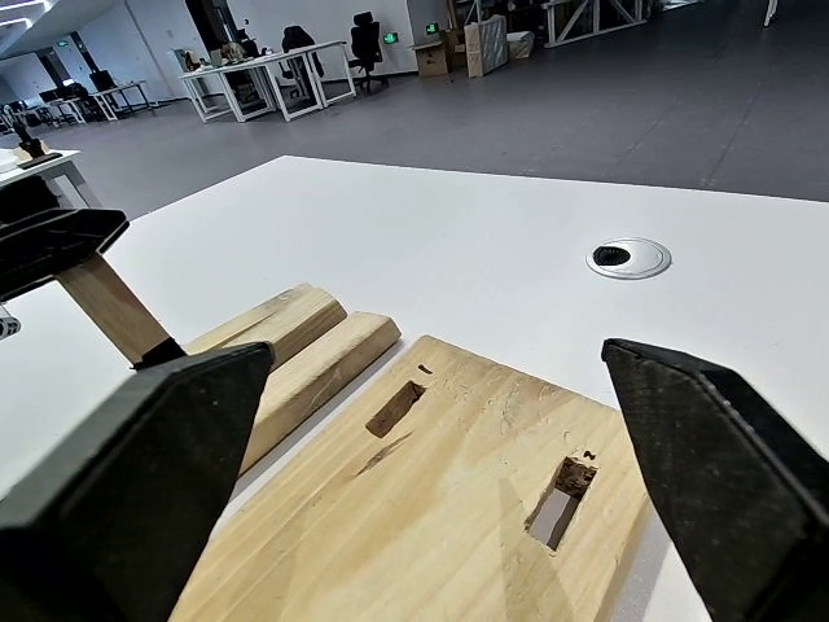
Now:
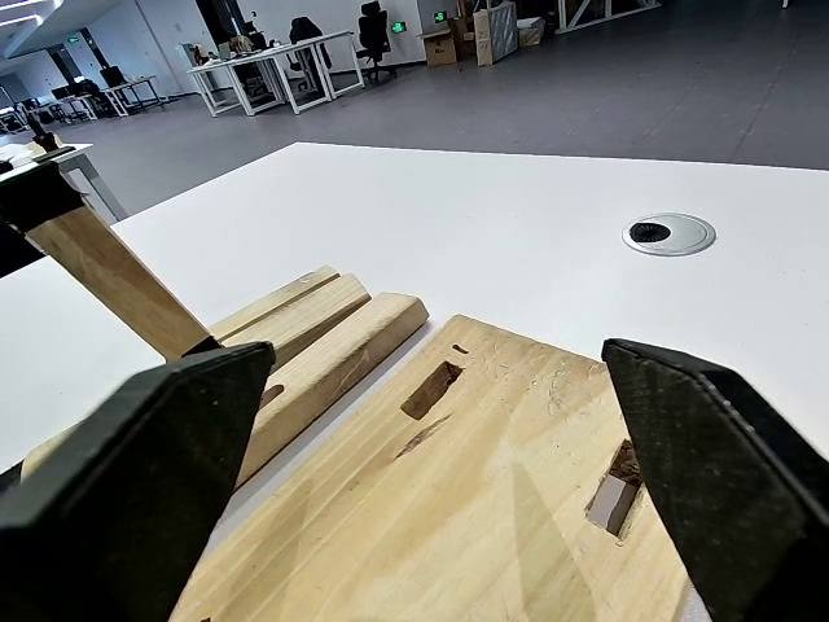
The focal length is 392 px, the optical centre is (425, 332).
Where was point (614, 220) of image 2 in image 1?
[580, 244]
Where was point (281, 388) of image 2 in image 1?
hidden
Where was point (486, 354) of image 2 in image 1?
[448, 374]
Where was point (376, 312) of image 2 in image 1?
[349, 331]
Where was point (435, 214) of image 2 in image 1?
[414, 232]
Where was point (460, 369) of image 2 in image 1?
[423, 389]
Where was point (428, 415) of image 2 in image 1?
[390, 433]
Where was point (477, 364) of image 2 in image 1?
[439, 384]
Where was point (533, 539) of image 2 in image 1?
[476, 551]
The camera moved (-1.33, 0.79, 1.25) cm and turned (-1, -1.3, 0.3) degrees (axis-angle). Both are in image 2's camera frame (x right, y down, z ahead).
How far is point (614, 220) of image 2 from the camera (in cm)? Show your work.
Same point in image 1: (580, 244)
Lens distortion: small
With the camera's turn undone = (580, 244) rotated by (1, 1.3, -0.3) degrees = (591, 235)
Disparity in x = 591 − 614 = -23 px
Pixels from centre = 591 − 425 = 166 px
Depth = (focal length × move right − pixels from centre × move ahead) / disparity = (392 × (-1.33) − 166 × 1.25) / (-23) = (-521.36 − 207.5) / (-23) = -728.86 / (-23) = 31.7 cm
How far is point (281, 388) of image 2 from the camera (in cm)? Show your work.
Same point in image 1: hidden, so can't triangulate
Depth by eye ≈ 22.5 cm
